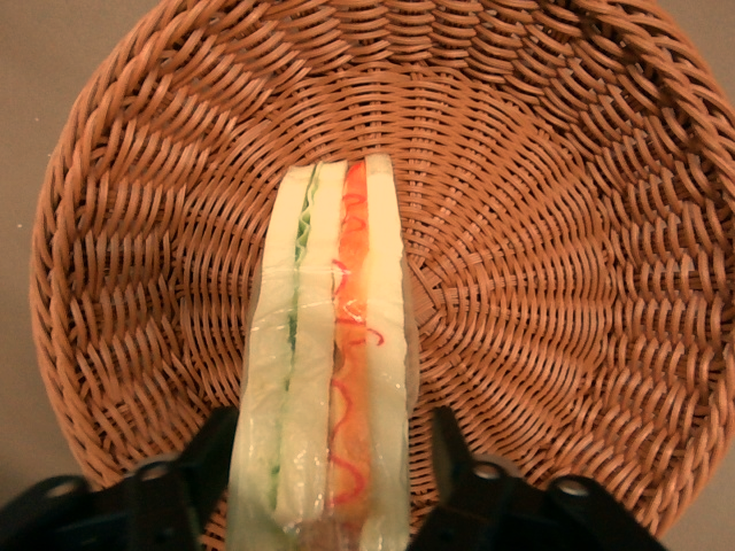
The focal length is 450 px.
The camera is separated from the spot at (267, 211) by 213mm.
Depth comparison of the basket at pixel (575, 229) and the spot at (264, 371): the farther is the basket at pixel (575, 229).
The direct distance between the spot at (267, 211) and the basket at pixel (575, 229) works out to 150mm.
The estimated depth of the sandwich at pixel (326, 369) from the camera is 133mm.
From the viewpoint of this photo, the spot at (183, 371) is 220mm away.
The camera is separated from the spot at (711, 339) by 187mm.
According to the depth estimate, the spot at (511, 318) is 219mm from the camera.
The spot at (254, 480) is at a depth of 116mm.
